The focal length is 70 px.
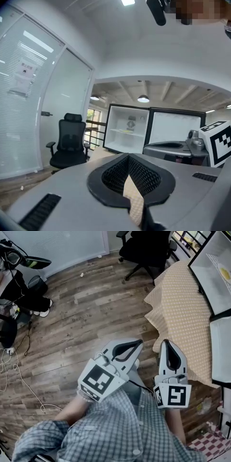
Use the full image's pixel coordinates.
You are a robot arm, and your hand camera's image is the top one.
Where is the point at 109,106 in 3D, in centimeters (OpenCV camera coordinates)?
(-6.1, -8.9, 73.1)

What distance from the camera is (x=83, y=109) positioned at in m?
1.800

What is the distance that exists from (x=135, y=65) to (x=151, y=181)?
197.2cm

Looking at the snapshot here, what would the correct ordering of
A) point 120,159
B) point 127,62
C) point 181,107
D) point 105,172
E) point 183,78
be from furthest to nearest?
point 181,107, point 127,62, point 183,78, point 120,159, point 105,172

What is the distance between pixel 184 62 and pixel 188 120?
1669 millimetres

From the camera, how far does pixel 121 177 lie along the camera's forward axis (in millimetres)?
76

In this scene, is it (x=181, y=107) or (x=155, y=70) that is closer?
(x=155, y=70)

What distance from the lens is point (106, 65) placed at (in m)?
1.959

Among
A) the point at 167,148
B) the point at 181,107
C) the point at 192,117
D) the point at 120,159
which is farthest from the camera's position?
the point at 181,107

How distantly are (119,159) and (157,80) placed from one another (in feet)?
5.771

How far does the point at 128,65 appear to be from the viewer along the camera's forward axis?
1.593 meters

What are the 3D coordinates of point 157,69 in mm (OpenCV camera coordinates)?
(868, -1005, 1231)

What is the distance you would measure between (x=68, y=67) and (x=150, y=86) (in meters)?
2.901

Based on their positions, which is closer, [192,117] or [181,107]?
[192,117]

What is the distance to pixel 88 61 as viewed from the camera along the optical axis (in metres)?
1.605

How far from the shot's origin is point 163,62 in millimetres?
1182

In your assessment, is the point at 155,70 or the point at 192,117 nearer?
the point at 192,117

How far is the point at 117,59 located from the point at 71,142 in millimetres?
2329

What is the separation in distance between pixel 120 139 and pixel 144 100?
2471mm

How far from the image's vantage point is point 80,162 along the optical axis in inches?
34.23

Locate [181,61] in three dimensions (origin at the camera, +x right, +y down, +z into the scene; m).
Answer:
(1.387, -1.236, 0.976)

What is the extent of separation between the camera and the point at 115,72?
1743 mm

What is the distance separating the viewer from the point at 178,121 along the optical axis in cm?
37.6
